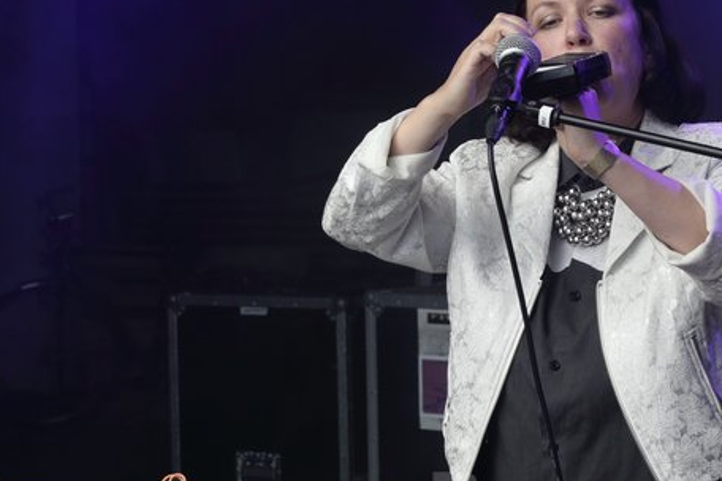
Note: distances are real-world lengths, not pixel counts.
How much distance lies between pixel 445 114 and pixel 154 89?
306 inches

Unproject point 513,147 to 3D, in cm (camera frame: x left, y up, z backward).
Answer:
(-23, 14, -480)

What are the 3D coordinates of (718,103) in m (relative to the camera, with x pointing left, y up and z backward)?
(-1.09, 0.42, -9.89)

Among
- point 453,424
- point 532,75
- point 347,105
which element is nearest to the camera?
point 532,75

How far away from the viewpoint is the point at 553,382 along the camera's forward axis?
445 centimetres

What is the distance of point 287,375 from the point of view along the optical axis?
383 inches

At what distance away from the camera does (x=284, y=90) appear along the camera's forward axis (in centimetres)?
1187

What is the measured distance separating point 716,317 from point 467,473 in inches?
16.2

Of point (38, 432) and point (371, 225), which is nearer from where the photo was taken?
point (371, 225)

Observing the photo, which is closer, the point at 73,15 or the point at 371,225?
the point at 371,225

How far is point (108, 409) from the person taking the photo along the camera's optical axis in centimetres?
1224

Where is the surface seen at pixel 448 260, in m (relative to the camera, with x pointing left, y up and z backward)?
(-0.13, -0.03, -4.80)

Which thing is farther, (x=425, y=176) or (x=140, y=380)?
(x=140, y=380)

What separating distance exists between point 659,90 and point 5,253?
7763 millimetres

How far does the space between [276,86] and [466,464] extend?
24.4 ft

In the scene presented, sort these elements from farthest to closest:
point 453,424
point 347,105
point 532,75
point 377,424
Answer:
1. point 347,105
2. point 377,424
3. point 453,424
4. point 532,75

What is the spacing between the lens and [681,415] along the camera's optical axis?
4292 mm

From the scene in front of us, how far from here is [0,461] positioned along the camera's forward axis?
39.5 ft

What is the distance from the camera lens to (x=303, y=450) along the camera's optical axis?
9719 millimetres

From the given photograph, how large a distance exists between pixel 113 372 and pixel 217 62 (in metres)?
1.26

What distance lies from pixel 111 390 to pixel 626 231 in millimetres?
7920

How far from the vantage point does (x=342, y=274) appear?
11.7 m

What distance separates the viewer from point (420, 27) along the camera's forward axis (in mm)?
11259
